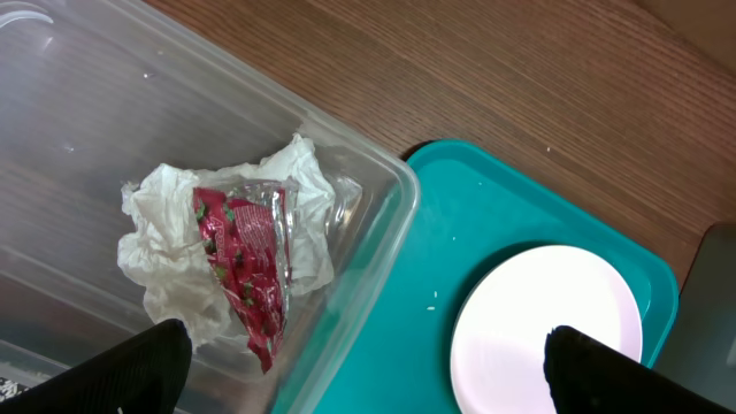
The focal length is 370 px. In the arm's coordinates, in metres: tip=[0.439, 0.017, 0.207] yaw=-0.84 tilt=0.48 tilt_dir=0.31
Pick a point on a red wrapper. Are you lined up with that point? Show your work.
Red wrapper: pixel (244, 214)
Spot straight below the gripper: (317, 249)
Offset right in the image ≈ -0.047 m
Offset up in the image ≈ 0.026 m
Image right, in the arm's axes = (cos(yaw), sin(yaw)) = (cos(-0.84), sin(-0.84)) = (0.667, -0.745)
Image up, in the arm's axes = (-sin(yaw), cos(yaw)) = (0.745, 0.667)
Move = offset right × image right + offset up × image up = -0.047 × (0.667, -0.745) + 0.026 × (0.745, 0.667) = (-0.012, 0.052) m
Target = tip + move = (0.439, 0.017) + (-0.012, 0.052) = (0.427, 0.069) m
Length of the move = √((-0.012)² + 0.052²) = 0.053 m
Lined up (within 0.02 m)? 0.053 ≥ 0.02, so no
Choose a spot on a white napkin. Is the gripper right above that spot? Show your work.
White napkin: pixel (162, 258)
Spot straight below the gripper: (317, 249)
Offset right in the image ≈ -0.102 m
Offset up in the image ≈ -0.004 m
Image right, in the arm's axes = (cos(yaw), sin(yaw)) = (cos(-0.84), sin(-0.84)) = (0.667, -0.745)
Image up, in the arm's axes = (-sin(yaw), cos(yaw)) = (0.745, 0.667)
Move = offset right × image right + offset up × image up = -0.102 × (0.667, -0.745) + (-0.004) × (0.745, 0.667) = (-0.071, 0.073) m
Target = tip + move = (0.439, 0.017) + (-0.071, 0.073) = (0.368, 0.090) m
Length of the move = √((-0.071)² + 0.073²) = 0.102 m
Lined up (within 0.02 m)? 0.102 ≥ 0.02, so no
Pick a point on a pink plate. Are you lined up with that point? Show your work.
Pink plate: pixel (556, 286)
Spot straight below the gripper: (317, 249)
Offset right in the image ≈ 0.218 m
Offset up in the image ≈ -0.042 m
Image right, in the arm's axes = (cos(yaw), sin(yaw)) = (cos(-0.84), sin(-0.84)) = (0.667, -0.745)
Image up, in the arm's axes = (-sin(yaw), cos(yaw)) = (0.745, 0.667)
Move = offset right × image right + offset up × image up = 0.218 × (0.667, -0.745) + (-0.042) × (0.745, 0.667) = (0.114, -0.190) m
Target = tip + move = (0.439, 0.017) + (0.114, -0.190) = (0.553, -0.173) m
Length of the move = √(0.114² + (-0.190)²) = 0.222 m
Lined up (within 0.02 m)? 0.222 ≥ 0.02, so no
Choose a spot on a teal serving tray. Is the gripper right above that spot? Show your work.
Teal serving tray: pixel (489, 214)
Spot straight below the gripper: (317, 249)
Offset right in the image ≈ 0.153 m
Offset up in the image ≈ 0.024 m
Image right, in the arm's axes = (cos(yaw), sin(yaw)) = (cos(-0.84), sin(-0.84)) = (0.667, -0.745)
Image up, in the arm's axes = (-sin(yaw), cos(yaw)) = (0.745, 0.667)
Move = offset right × image right + offset up × image up = 0.153 × (0.667, -0.745) + 0.024 × (0.745, 0.667) = (0.120, -0.098) m
Target = tip + move = (0.439, 0.017) + (0.120, -0.098) = (0.559, -0.081) m
Length of the move = √(0.120² + (-0.098)²) = 0.155 m
Lined up (within 0.02 m)? 0.155 ≥ 0.02, so no
